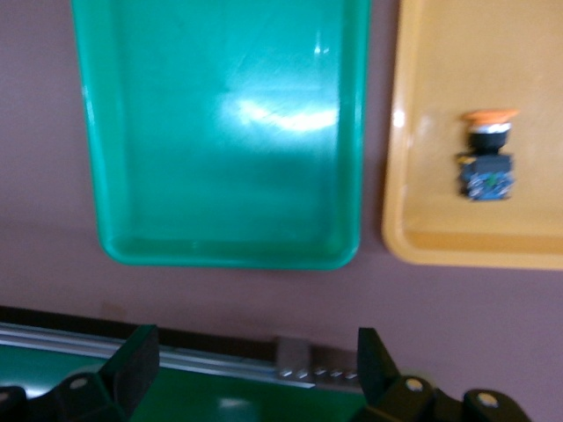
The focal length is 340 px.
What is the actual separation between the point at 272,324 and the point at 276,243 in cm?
9.3

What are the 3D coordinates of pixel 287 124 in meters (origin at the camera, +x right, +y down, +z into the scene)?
(0.003, -0.083, 0.322)

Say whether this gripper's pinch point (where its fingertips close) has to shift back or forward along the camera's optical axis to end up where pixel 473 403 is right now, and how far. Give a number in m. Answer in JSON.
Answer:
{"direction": "back", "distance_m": 0.069}

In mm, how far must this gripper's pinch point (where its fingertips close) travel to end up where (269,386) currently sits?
174

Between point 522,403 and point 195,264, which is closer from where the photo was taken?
point 195,264

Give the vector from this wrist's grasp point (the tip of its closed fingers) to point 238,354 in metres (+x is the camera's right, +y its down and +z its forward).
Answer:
(-0.039, 0.099, 0.214)

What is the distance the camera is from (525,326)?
353 millimetres

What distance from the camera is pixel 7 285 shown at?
0.38 meters

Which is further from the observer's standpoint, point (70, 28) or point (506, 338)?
point (506, 338)

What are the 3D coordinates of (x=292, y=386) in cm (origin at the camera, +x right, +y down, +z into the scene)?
(0.8, 15.8, 30.7)

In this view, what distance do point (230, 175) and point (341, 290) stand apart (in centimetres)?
16.4

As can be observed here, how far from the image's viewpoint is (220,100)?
321 millimetres

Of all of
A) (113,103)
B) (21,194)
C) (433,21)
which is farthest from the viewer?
(21,194)

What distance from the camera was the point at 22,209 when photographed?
1.166 feet

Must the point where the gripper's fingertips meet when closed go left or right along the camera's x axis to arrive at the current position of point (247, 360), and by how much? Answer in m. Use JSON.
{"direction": "left", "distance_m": 0.024}

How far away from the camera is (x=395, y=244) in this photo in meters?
0.32

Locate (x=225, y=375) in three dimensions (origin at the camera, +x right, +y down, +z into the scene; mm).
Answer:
(-53, 149, 309)

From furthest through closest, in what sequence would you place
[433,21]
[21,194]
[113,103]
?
[21,194]
[113,103]
[433,21]

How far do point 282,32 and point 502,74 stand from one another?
0.20 meters

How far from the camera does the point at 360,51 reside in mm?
287

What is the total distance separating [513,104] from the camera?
0.31 m

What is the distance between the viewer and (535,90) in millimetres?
304

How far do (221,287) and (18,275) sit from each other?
0.744 ft

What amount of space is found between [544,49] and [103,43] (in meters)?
0.39

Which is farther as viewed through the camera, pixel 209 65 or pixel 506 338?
pixel 506 338

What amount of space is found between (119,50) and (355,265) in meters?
0.31

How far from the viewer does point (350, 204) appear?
317 mm
